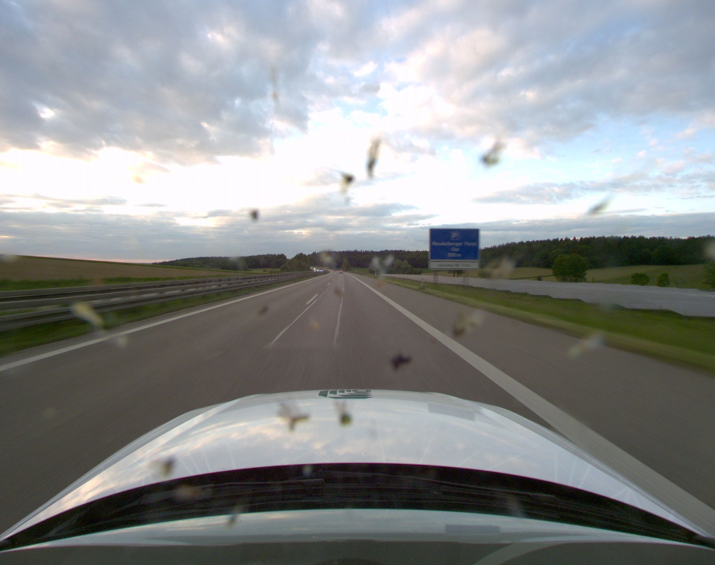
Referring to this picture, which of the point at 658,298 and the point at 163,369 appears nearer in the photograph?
the point at 163,369

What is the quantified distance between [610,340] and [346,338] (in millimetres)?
5318

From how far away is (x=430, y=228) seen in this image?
25740 millimetres

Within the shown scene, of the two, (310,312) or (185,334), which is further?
(310,312)

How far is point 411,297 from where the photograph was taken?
17092 millimetres

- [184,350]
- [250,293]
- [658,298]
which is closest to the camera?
[184,350]

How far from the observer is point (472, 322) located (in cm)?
921

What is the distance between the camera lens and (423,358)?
5569 mm

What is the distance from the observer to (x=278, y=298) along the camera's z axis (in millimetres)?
17698

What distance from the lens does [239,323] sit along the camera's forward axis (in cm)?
920

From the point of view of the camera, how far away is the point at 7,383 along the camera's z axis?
14.1 ft

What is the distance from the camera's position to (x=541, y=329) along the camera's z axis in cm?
809

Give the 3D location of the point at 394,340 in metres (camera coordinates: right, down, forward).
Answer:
(0.77, 1.19, 6.91)

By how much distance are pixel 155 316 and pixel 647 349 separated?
13.0 meters

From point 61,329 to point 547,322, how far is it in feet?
41.3

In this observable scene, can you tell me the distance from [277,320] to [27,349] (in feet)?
18.2

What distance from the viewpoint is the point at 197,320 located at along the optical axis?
981 centimetres

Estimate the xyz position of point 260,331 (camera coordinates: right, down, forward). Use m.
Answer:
(-2.45, 1.21, 7.99)

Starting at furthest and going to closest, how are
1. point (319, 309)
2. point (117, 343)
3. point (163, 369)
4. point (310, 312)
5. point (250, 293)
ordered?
point (250, 293) > point (319, 309) > point (310, 312) > point (117, 343) > point (163, 369)

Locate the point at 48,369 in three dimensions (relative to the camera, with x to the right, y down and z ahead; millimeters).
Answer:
(-4967, 1375, 4983)

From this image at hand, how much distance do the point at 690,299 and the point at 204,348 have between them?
8670 centimetres

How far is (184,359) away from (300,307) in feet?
25.1

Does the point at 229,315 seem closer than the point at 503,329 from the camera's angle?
No
